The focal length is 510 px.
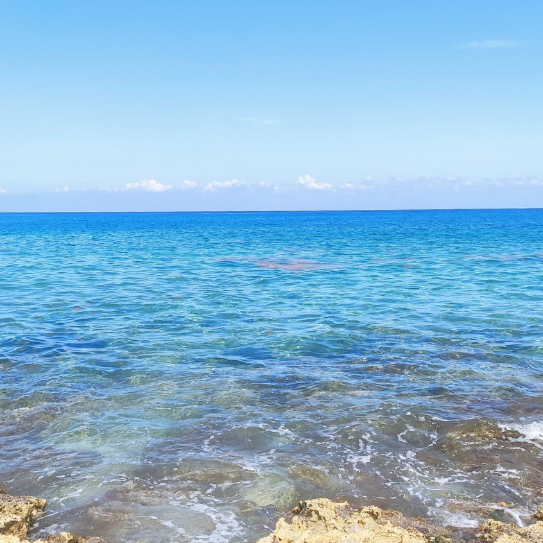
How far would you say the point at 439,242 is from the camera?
5425 centimetres

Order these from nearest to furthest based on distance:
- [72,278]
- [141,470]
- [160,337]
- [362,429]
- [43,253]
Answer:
[141,470], [362,429], [160,337], [72,278], [43,253]

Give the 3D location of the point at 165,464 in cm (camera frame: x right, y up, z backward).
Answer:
(-164, -298, -777)

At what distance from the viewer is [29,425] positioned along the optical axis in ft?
29.8

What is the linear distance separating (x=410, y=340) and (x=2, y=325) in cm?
1273

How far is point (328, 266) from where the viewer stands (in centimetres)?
3336

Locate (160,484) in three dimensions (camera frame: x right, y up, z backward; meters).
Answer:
(-1.59, -3.06, -7.19)

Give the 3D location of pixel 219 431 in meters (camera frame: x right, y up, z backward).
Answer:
(-0.92, -2.85, -9.00)

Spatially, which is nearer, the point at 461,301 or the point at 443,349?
the point at 443,349

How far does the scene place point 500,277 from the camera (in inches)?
1059

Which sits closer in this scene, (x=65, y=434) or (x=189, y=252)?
(x=65, y=434)

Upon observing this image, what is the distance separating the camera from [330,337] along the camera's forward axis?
1514cm

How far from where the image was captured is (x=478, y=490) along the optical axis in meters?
7.12

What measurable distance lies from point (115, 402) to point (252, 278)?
686 inches

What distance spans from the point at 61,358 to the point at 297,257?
90.2ft

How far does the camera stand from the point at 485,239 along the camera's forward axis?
5835 centimetres

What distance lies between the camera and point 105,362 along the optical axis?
41.5 feet

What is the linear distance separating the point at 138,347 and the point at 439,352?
8103 mm

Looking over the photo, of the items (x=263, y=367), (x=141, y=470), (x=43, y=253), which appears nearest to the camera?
(x=141, y=470)

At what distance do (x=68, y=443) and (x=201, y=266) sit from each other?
25.2m

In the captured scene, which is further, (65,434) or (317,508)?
(65,434)

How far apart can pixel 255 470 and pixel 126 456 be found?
2124 mm

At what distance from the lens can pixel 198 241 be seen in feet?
192
